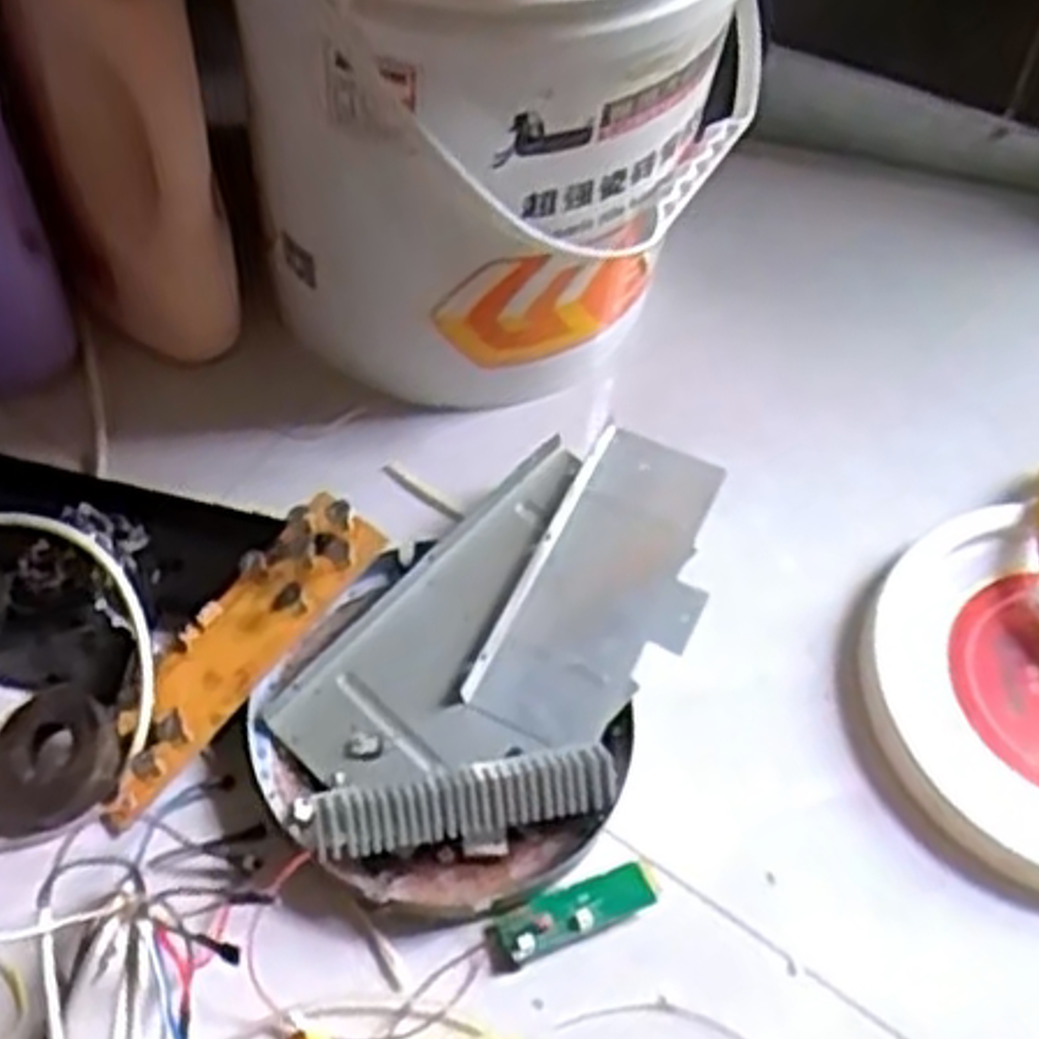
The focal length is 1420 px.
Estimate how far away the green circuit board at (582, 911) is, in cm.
70.8
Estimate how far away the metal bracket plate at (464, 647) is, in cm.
78.2
